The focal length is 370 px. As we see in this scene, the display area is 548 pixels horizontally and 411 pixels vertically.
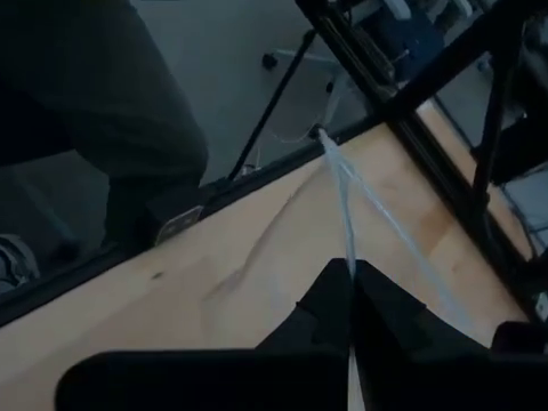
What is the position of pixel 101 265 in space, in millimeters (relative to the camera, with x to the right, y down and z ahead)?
(-140, 49, 317)

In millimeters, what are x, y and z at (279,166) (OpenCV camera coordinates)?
(8, -48, 459)

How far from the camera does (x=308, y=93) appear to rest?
1716mm

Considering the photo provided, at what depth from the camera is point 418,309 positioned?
6.9 cm

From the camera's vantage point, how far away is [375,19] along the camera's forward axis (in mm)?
1333

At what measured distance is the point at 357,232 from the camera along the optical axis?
47.6cm

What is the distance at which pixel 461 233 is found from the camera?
59.1 cm

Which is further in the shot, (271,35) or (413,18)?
(271,35)

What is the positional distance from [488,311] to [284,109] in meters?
1.246

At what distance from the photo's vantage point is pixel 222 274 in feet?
1.192

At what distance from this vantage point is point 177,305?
0.333 m

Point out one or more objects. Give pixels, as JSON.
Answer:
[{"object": "clear plastic bag", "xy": [345, 247]}]

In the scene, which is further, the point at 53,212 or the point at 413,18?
the point at 413,18

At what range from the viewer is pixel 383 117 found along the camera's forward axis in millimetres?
612

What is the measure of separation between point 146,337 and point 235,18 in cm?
175.3

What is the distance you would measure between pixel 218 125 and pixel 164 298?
3.897 feet

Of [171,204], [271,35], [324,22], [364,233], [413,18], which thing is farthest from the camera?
[271,35]

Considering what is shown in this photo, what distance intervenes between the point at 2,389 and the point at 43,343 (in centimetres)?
3.3
